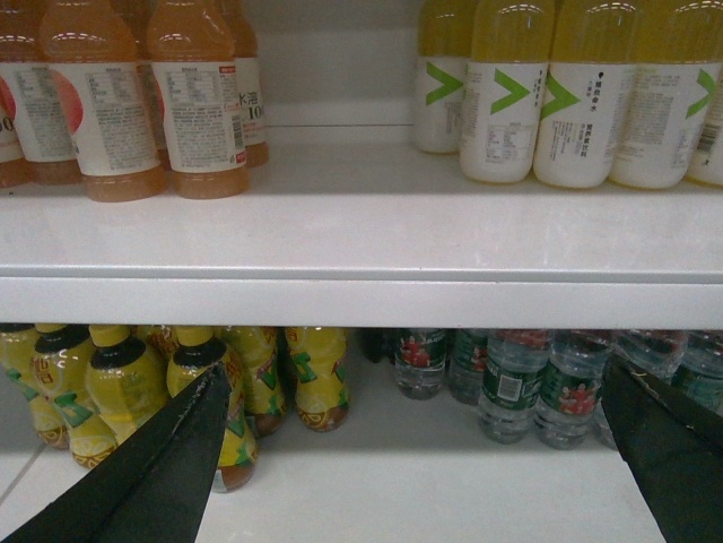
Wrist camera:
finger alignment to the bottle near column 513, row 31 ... 10.4 centimeters to the right; 5.9 centimeters up
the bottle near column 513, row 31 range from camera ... 35.1 centimeters
